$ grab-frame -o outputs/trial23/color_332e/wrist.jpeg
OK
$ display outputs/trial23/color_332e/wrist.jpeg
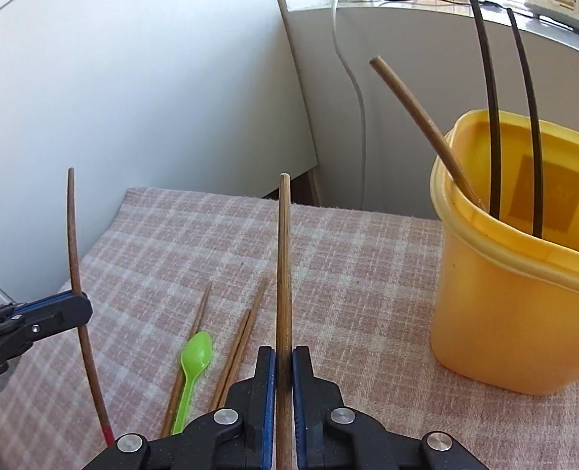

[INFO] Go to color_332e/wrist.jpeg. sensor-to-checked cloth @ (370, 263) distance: 25.4 cm
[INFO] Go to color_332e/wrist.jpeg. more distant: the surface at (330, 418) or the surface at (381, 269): the surface at (381, 269)
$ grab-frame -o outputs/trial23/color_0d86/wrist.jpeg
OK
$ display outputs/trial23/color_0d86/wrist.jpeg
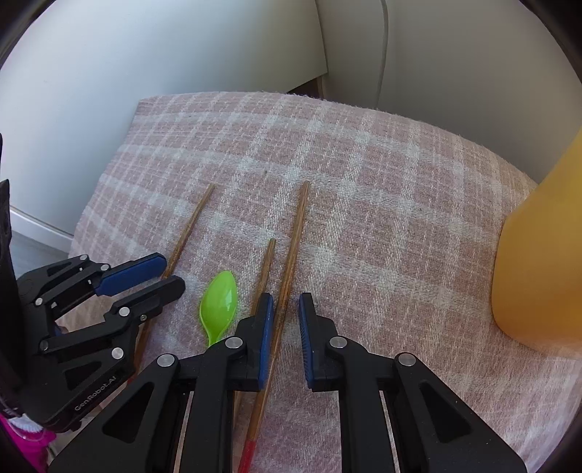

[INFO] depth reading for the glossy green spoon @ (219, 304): 12.4 cm
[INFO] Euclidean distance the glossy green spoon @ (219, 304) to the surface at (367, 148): 14.1 cm
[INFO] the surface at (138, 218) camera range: 16.9 cm
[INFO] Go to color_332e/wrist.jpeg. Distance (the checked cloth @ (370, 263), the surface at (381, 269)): 1.2 cm
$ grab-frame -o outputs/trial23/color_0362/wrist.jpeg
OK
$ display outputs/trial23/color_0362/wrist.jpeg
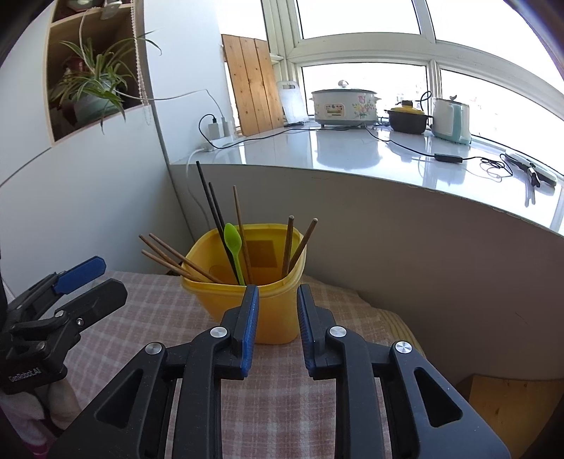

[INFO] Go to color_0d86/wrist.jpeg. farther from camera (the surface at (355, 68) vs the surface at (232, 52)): the surface at (355, 68)
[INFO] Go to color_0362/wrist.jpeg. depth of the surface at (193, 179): 50.6 cm
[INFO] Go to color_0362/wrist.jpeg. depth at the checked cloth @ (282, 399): 20.7 cm
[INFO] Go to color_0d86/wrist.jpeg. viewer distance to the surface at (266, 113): 17.0 cm
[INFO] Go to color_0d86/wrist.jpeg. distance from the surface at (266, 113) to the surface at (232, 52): 20.1 cm
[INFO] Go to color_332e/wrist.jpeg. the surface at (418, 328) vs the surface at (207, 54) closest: the surface at (418, 328)
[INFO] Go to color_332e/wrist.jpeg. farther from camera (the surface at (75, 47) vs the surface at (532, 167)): the surface at (75, 47)
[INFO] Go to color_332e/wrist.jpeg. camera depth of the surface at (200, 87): 40.9 cm
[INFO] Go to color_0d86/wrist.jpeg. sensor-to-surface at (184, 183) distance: 16.6 cm
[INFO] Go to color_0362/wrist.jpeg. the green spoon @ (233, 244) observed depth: 27.8 cm
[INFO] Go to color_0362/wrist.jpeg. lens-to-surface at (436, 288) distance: 27.4 cm
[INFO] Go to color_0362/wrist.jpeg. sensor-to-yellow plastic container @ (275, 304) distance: 21.2 cm
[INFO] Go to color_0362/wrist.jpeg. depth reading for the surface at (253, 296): 10.1 cm
